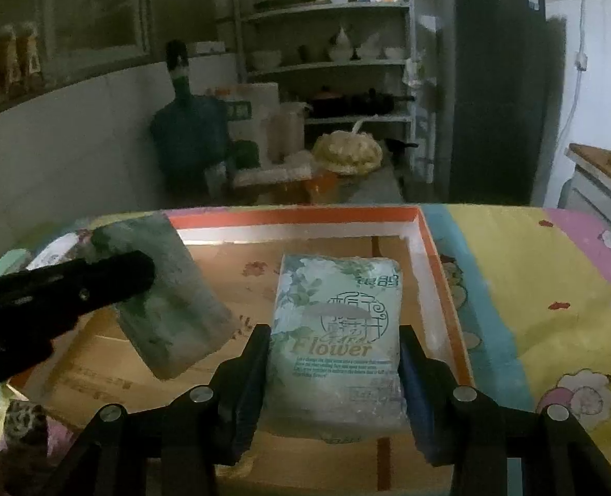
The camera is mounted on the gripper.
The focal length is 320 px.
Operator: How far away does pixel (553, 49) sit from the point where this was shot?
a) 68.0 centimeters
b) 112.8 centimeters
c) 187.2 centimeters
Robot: b
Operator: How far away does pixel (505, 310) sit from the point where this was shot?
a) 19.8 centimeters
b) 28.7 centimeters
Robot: a
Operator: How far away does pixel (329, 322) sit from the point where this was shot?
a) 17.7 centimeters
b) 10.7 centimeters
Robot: b
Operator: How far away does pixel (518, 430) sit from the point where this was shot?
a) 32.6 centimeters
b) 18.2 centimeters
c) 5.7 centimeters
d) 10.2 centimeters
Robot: c
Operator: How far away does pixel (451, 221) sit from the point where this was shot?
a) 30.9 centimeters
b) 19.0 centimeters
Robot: a
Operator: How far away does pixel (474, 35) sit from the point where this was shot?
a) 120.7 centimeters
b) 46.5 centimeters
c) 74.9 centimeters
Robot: a
